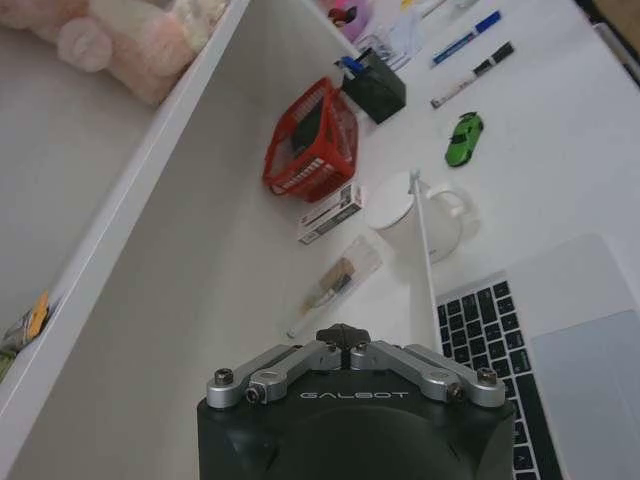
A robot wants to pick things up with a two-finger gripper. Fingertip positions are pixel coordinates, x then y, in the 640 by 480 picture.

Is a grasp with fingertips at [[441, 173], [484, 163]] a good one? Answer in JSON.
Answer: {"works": false, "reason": "slips"}

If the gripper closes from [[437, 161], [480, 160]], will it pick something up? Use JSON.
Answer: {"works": true}

